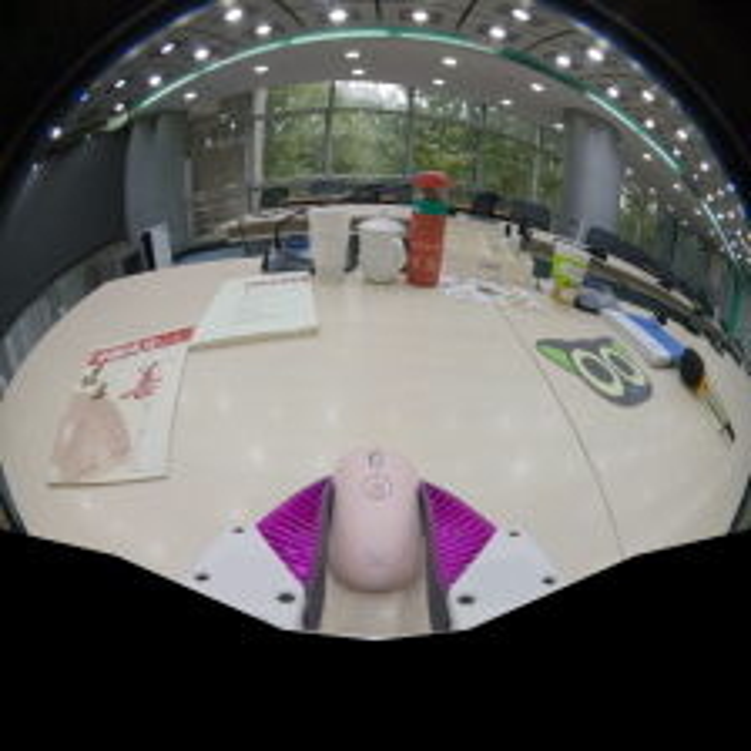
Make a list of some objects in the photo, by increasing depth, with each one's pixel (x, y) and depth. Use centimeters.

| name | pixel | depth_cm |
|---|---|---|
| green and black mouse pad | [601, 363] | 35.9 |
| white paper notebook | [253, 306] | 41.8 |
| red bottle | [430, 192] | 43.0 |
| white cup | [330, 226] | 45.8 |
| white mug | [380, 259] | 49.7 |
| beige box | [471, 249] | 61.2 |

